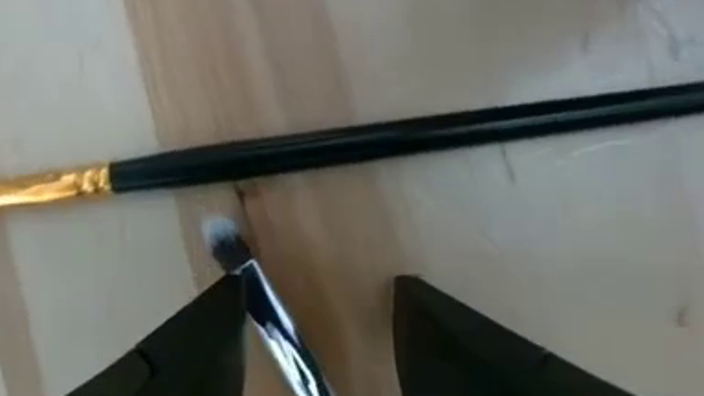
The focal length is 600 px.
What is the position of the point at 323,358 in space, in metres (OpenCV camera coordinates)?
(-0.005, 0.027, 0.102)

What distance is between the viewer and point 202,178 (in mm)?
98

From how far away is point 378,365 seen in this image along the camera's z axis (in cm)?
10.2

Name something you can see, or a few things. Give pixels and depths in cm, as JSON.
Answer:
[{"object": "thin silver-ferruled brush", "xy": [283, 347], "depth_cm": 10.0}]

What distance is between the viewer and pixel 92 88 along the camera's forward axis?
9.9cm

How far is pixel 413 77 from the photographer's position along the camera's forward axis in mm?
100

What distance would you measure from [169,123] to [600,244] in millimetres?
74

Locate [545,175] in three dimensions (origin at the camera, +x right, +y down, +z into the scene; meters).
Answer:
(0.031, -0.004, 0.101)

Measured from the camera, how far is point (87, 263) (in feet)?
0.328

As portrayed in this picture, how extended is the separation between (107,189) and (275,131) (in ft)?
0.102

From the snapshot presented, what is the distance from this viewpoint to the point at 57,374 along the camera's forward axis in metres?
0.101

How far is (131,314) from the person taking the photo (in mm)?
101

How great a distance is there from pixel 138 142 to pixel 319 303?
4.2 centimetres

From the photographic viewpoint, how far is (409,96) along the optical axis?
100 millimetres

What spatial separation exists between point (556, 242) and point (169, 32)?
0.241ft
